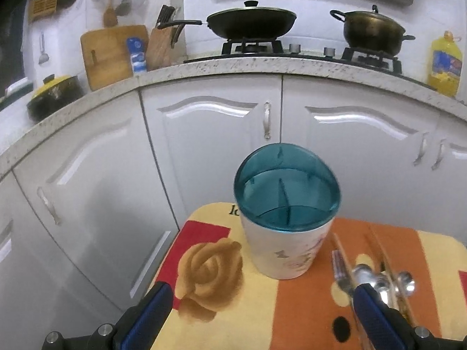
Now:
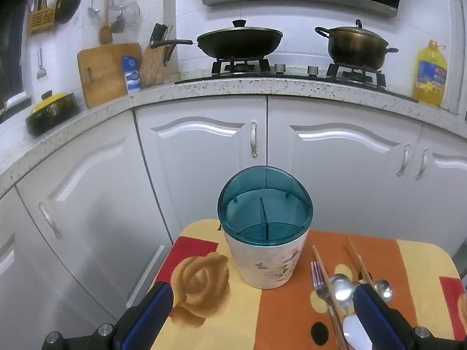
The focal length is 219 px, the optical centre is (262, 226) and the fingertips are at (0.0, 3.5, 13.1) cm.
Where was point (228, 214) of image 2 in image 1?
[246, 195]
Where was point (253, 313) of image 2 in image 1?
[269, 306]
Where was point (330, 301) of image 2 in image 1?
[352, 294]
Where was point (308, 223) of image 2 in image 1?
[336, 207]
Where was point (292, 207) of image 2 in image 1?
[314, 189]
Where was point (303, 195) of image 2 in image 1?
[328, 176]
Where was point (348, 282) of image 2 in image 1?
[371, 273]
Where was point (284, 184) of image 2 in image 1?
[306, 163]
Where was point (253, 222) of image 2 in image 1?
[273, 205]
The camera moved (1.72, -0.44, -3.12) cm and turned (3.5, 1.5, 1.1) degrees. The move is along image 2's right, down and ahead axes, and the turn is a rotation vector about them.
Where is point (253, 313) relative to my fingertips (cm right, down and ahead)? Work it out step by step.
Same point in image 1: (269, 306)
Lens distortion: too large to triangulate
Estimated depth ≈ 29.2 cm
Right of the camera ≈ -1.3 cm
Down from the camera ≈ 12.2 cm
From the fingertips = (right, down, depth) - fingertips = (-1.3, 12.2, 29.2) - (0.0, 3.5, 13.1) = (-1.3, 8.7, 16.1) cm
Would the fingertips close on that exact spot? no
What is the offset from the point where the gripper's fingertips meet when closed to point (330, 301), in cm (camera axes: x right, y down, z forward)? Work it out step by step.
Same point in image 1: (352, 294)
Lens distortion: too large to triangulate
Estimated depth ≈ 30.0 cm
Right of the camera ≈ 10.0 cm
Down from the camera ≈ 11.1 cm
From the fingertips = (right, down, depth) - fingertips = (10.0, 11.1, 30.0) - (0.0, 3.5, 13.1) = (10.0, 7.6, 16.9) cm
Would the fingertips close on that exact spot? no
